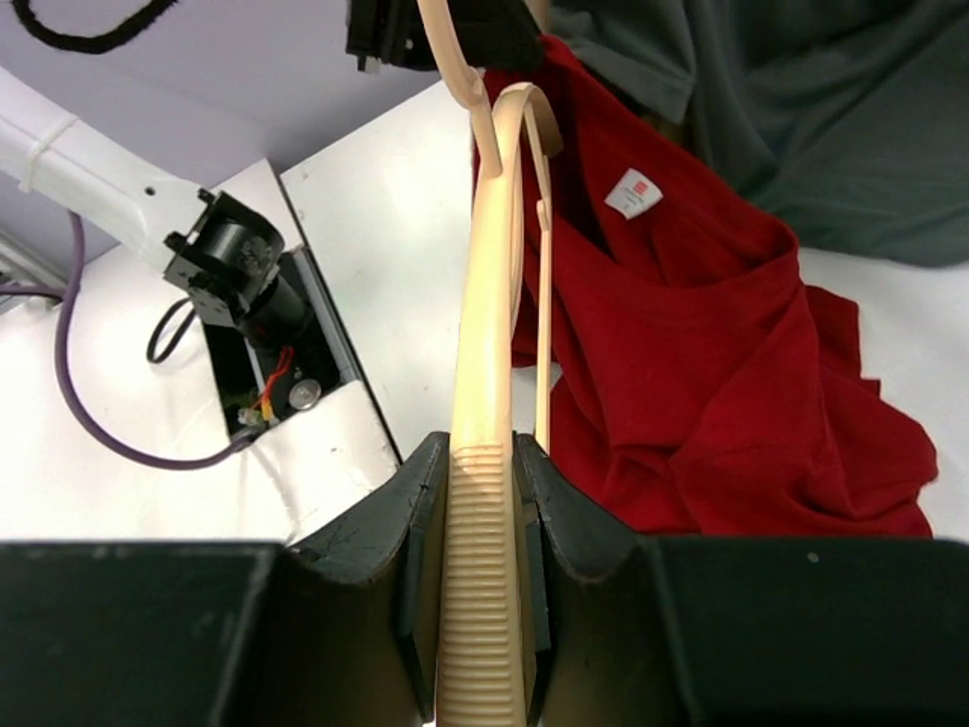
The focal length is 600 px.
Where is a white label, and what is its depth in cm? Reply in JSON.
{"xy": [633, 196], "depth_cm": 34.0}
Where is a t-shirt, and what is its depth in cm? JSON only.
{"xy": [715, 408], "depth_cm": 34.2}
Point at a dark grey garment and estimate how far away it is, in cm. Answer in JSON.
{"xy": [828, 105], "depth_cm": 50.7}
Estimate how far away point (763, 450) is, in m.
0.321
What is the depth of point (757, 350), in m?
0.345
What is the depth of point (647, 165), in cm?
33.1
